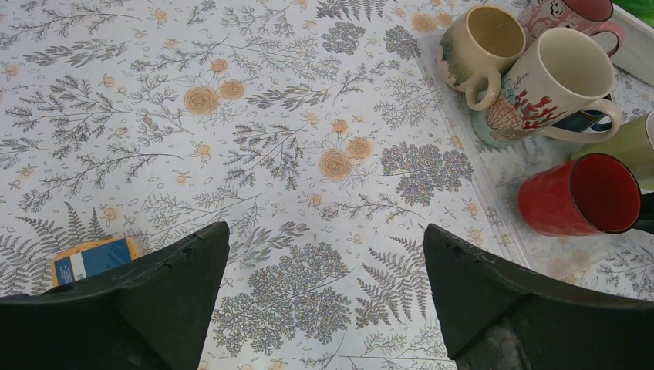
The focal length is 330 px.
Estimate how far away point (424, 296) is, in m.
0.38
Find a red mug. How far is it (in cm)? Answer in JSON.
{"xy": [582, 186], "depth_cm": 39.5}
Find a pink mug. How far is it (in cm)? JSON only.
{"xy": [566, 15], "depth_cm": 41.3}
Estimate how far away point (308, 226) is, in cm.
38.2
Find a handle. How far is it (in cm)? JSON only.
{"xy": [607, 107], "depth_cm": 35.2}
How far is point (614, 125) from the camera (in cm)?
35.9
